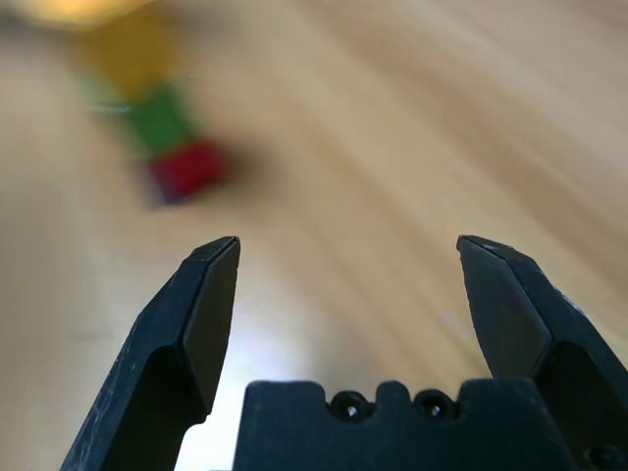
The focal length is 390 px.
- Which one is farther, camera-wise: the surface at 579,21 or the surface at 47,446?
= surface at 579,21
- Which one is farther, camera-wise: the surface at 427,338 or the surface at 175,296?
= surface at 427,338
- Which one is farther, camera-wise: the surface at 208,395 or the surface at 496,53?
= surface at 496,53
